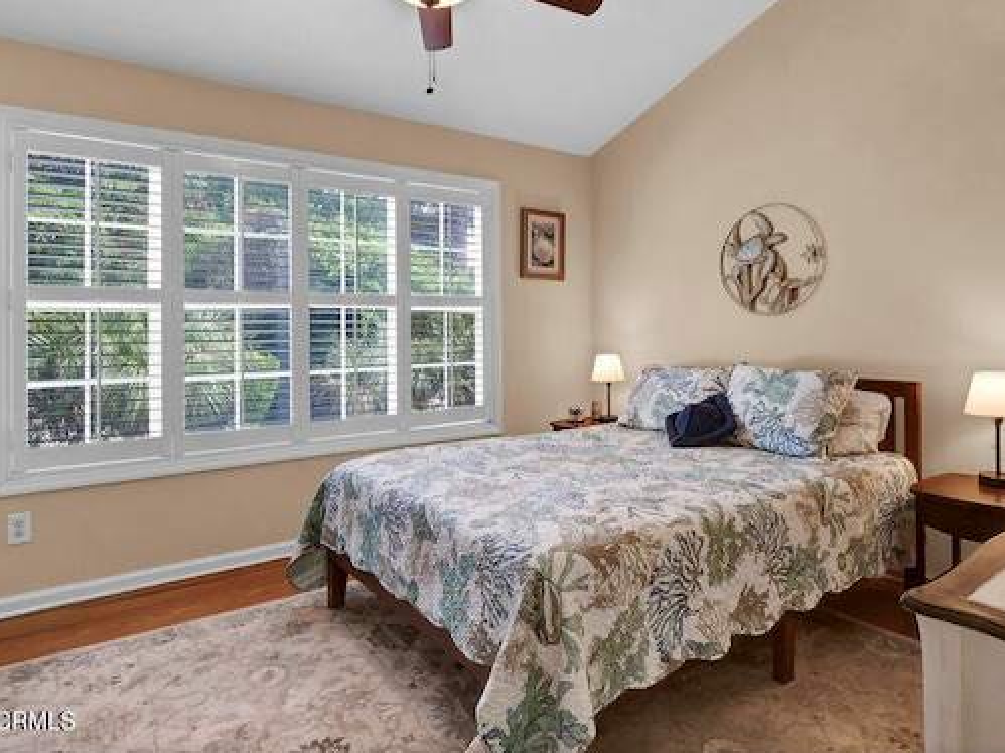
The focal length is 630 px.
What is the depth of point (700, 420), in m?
3.10
